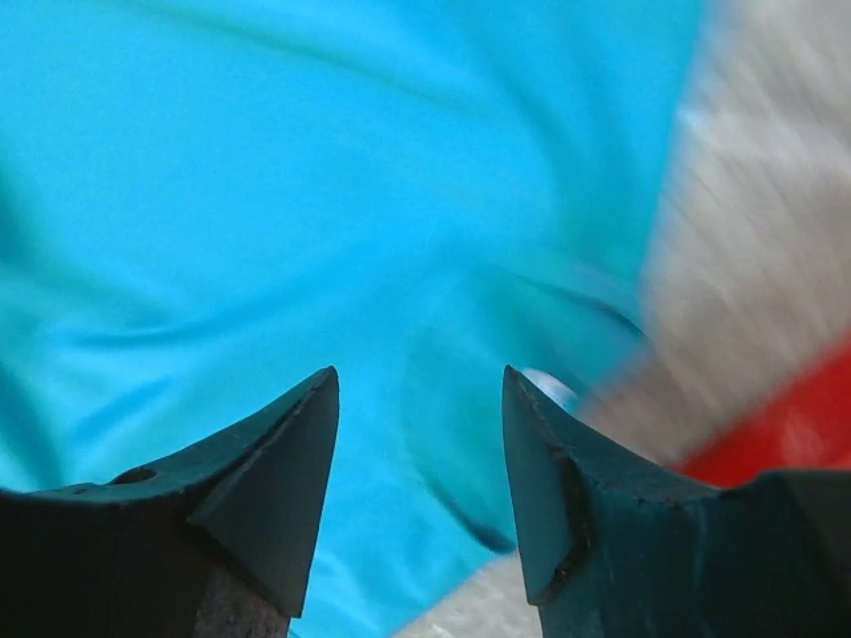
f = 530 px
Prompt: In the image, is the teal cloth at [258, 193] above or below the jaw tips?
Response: Above

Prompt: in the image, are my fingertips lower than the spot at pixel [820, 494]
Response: No

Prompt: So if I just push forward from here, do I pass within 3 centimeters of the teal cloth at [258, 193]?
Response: No

